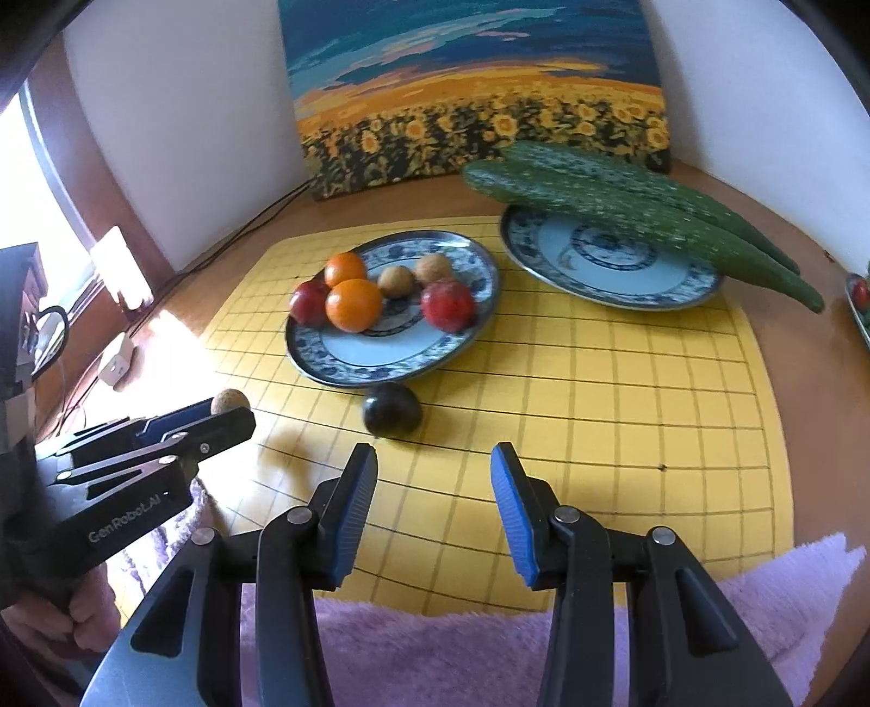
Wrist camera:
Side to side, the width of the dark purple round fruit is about 2.8 centimetres.
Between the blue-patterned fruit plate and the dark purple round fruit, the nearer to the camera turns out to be the dark purple round fruit.
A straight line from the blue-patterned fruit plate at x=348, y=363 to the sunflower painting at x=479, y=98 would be 34.9 centimetres long.
